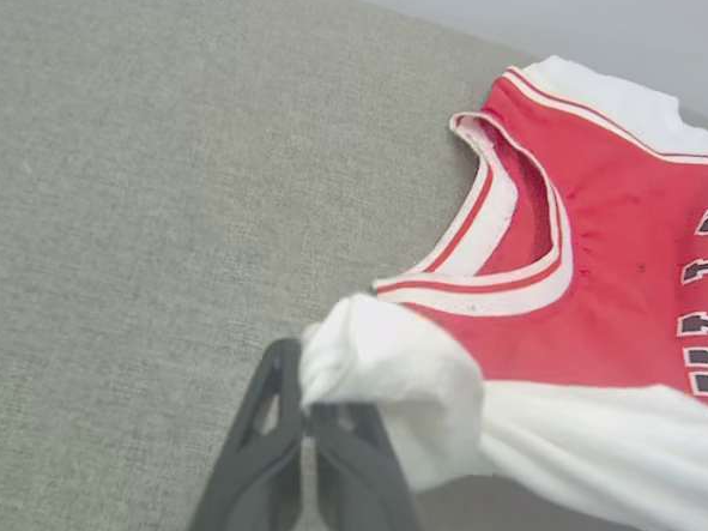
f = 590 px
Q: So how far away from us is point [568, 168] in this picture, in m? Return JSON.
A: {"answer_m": 0.340}
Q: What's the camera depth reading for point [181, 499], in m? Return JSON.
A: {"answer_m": 0.185}
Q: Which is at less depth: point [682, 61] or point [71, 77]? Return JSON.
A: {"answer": "point [71, 77]"}
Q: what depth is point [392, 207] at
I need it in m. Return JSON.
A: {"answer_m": 0.290}
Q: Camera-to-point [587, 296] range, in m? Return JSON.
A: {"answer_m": 0.271}
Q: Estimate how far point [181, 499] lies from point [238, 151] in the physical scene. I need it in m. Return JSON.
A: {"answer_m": 0.167}
